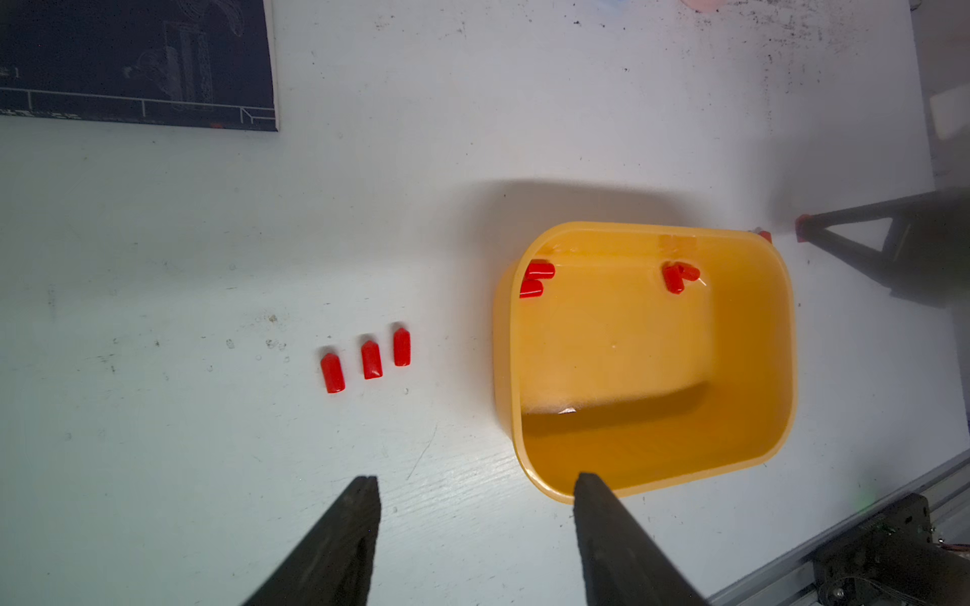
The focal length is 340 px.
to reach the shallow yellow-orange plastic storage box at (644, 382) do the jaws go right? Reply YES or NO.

YES.

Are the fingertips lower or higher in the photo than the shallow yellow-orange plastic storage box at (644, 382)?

Lower.

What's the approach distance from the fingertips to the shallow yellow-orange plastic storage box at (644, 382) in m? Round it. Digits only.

0.18

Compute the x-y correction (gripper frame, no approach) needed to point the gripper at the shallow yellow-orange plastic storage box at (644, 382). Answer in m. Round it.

right by 0.15, down by 0.11

